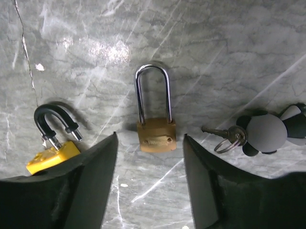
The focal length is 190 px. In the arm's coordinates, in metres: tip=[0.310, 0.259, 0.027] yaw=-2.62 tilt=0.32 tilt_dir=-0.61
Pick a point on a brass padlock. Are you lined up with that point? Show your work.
Brass padlock: at (155, 136)
Where the gripper would land: (150, 136)
Gap right in the image ≈ 0.005 m
Gap up in the image ≈ 0.001 m
Image right, in the arm's axes = (cos(yaw), sin(yaw)) = (cos(-2.62), sin(-2.62)) = (-0.867, -0.498)
Image up, in the arm's axes = (-sin(yaw), cos(yaw)) = (0.498, -0.867)
Move = gap right × image right + gap up × image up = 0.005 × (-0.867, -0.498) + 0.001 × (0.498, -0.867) = (-0.004, -0.003) m
Target = tip + move = (0.310, 0.259) + (-0.004, -0.003) = (0.306, 0.256) m
Length of the move = √((-0.004)² + (-0.003)²) = 0.005 m
Lined up (within 0.02 m)? 0.005 < 0.02, so yes
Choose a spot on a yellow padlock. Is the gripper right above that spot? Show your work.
Yellow padlock: at (50, 156)
Where the gripper would land: (150, 136)
Gap right in the image ≈ -0.086 m
Gap up in the image ≈ -0.023 m
Image right, in the arm's axes = (cos(yaw), sin(yaw)) = (cos(-2.62), sin(-2.62)) = (-0.867, -0.498)
Image up, in the arm's axes = (-sin(yaw), cos(yaw)) = (0.498, -0.867)
Move = gap right × image right + gap up × image up = -0.086 × (-0.867, -0.498) + (-0.023) × (0.498, -0.867) = (0.063, 0.063) m
Target = tip + move = (0.310, 0.259) + (0.063, 0.063) = (0.373, 0.322) m
Length of the move = √(0.063² + 0.063²) = 0.089 m
Lined up (within 0.02 m)? 0.089 ≥ 0.02, so no
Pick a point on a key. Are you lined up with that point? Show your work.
Key: at (216, 131)
Where the gripper would land: (150, 136)
Gap right in the image ≈ 0.052 m
Gap up in the image ≈ 0.006 m
Image right, in the arm's axes = (cos(yaw), sin(yaw)) = (cos(-2.62), sin(-2.62)) = (-0.867, -0.498)
Image up, in the arm's axes = (-sin(yaw), cos(yaw)) = (0.498, -0.867)
Move = gap right × image right + gap up × image up = 0.052 × (-0.867, -0.498) + 0.006 × (0.498, -0.867) = (-0.042, -0.031) m
Target = tip + move = (0.310, 0.259) + (-0.042, -0.031) = (0.268, 0.228) m
Length of the move = √((-0.042)² + (-0.031)²) = 0.052 m
Lined up (within 0.02 m)? 0.052 ≥ 0.02, so no
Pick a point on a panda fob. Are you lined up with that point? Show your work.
Panda fob: at (268, 134)
Where the gripper would land: (150, 136)
Gap right in the image ≈ 0.083 m
Gap up in the image ≈ 0.017 m
Image right, in the arm's axes = (cos(yaw), sin(yaw)) = (cos(-2.62), sin(-2.62)) = (-0.867, -0.498)
Image up, in the arm's axes = (-sin(yaw), cos(yaw)) = (0.498, -0.867)
Move = gap right × image right + gap up × image up = 0.083 × (-0.867, -0.498) + 0.017 × (0.498, -0.867) = (-0.063, -0.056) m
Target = tip + move = (0.310, 0.259) + (-0.063, -0.056) = (0.247, 0.203) m
Length of the move = √((-0.063)² + (-0.056)²) = 0.084 m
Lined up (within 0.02 m)? 0.084 ≥ 0.02, so no
